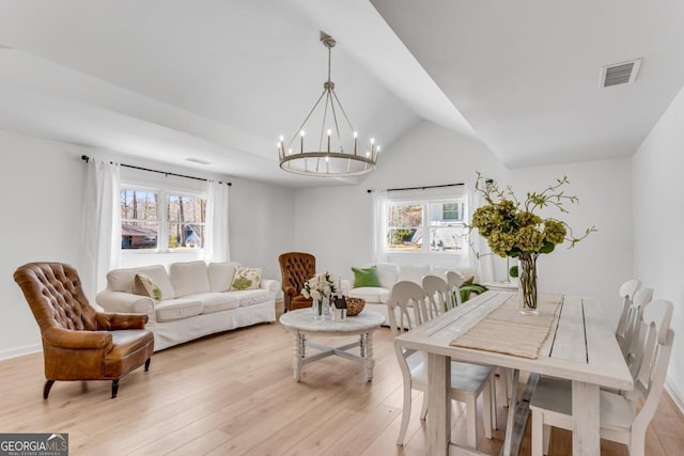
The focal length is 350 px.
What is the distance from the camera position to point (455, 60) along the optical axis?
6.64ft

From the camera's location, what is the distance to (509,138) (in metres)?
3.58

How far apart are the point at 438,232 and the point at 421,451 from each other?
163 inches

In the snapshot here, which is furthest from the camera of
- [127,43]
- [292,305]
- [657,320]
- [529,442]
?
[292,305]

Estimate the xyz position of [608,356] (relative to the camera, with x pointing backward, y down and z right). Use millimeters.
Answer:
(-1420, 525, 1092)

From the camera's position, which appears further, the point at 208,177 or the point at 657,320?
the point at 208,177

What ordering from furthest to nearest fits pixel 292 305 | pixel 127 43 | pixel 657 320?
pixel 292 305 → pixel 127 43 → pixel 657 320

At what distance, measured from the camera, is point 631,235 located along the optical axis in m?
4.38

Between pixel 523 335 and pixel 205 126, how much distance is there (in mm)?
3517

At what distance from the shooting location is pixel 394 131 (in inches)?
229

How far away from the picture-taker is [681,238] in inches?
97.5

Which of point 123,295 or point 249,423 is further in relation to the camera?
point 123,295

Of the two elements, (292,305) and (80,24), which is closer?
(80,24)

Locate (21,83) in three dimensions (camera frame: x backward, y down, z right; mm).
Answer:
(-2490, -1036, -2298)

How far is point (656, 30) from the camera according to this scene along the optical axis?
1689 millimetres

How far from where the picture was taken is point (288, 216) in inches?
283

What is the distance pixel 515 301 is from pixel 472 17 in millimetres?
1929

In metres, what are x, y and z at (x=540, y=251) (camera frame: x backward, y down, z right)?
(-2.09, 0.14, 1.20)

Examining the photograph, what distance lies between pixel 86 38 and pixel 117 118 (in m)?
0.75

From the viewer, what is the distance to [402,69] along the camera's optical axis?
3486mm

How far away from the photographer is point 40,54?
2.52 m

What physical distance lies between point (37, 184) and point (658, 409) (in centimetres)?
610

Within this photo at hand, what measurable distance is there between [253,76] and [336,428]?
3308 millimetres
